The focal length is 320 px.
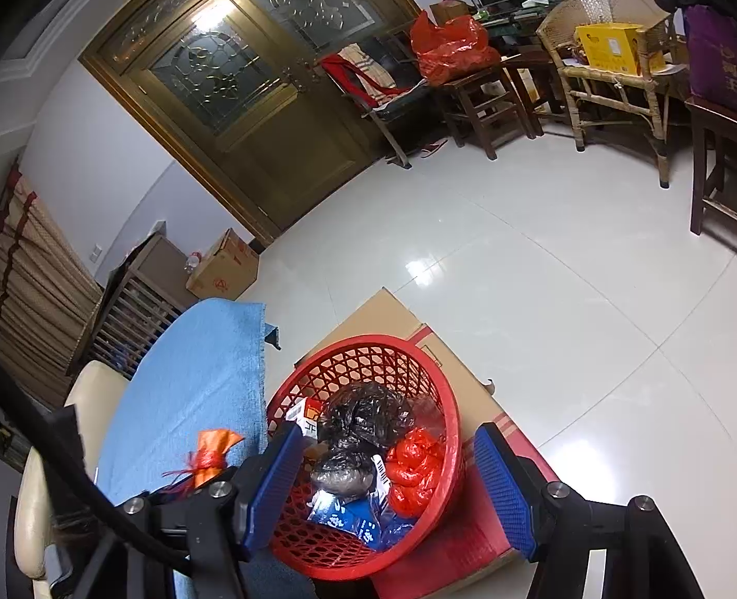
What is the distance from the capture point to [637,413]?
50.8 centimetres

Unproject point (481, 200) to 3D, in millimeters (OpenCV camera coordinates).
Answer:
(515, -473, 1370)

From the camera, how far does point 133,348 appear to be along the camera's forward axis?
6.571 feet

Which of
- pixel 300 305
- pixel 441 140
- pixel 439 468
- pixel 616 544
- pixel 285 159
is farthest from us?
pixel 285 159

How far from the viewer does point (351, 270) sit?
5.264 ft

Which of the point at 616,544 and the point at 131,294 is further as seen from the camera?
the point at 131,294

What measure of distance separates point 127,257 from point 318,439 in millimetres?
2287

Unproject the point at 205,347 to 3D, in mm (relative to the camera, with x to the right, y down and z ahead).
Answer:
(-274, 73, 480)

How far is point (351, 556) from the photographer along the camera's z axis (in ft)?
0.756

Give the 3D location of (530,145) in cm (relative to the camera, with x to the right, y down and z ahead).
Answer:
(86.4, -88.0, 145.5)

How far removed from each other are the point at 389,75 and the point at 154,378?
239.2cm

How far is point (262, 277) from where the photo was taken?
228.4 centimetres

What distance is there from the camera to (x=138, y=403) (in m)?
0.594

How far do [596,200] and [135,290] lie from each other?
2.652m

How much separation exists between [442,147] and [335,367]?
208.1 cm

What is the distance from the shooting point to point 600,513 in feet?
0.198

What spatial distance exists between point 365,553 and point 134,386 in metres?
0.797

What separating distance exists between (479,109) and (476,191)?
46.9 centimetres

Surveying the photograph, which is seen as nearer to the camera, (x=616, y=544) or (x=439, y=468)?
(x=616, y=544)

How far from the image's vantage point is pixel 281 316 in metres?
1.726

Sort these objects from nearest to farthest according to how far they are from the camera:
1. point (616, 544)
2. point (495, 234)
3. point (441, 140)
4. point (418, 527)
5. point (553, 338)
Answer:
1. point (616, 544)
2. point (418, 527)
3. point (553, 338)
4. point (495, 234)
5. point (441, 140)

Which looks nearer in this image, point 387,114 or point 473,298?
point 473,298

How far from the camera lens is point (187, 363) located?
498mm
